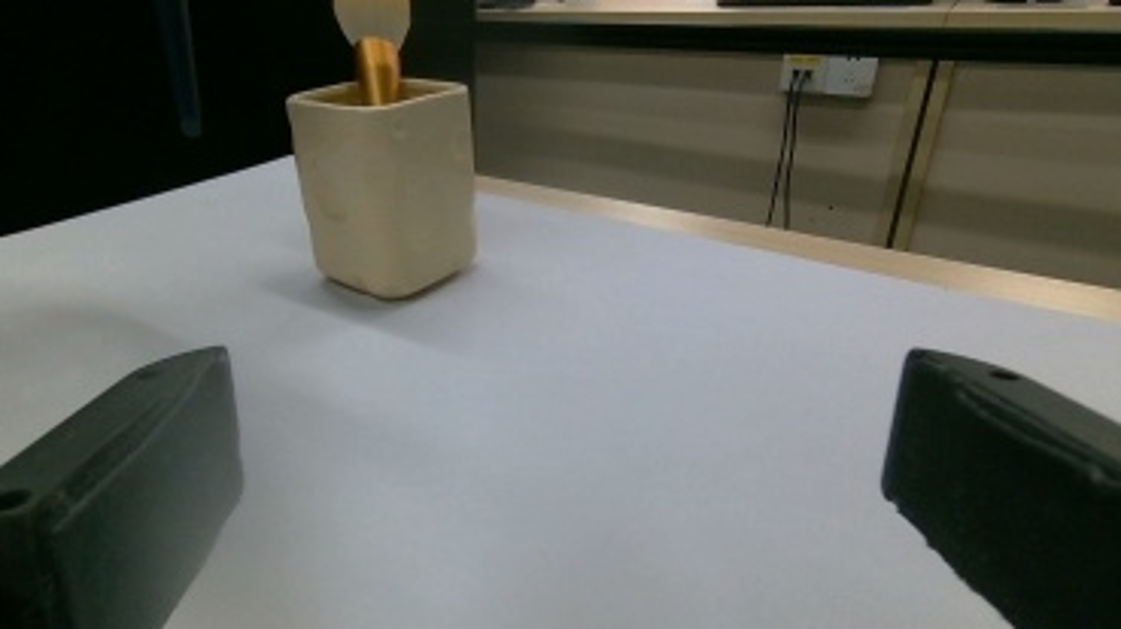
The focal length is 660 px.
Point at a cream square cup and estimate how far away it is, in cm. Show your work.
Position in the image: (381, 156)
Edge pixels: (378, 109), (388, 297)
Size in the image = √((388 - 378)² + (297 - 109)²) = 188 px
True size ≈ 10.1 cm
Depth = focal length × true size / size in the image = 660 × 10.1 / 188 = 35.5 cm
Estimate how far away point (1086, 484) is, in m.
0.062
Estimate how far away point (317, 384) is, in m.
0.305
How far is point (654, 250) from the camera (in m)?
0.426
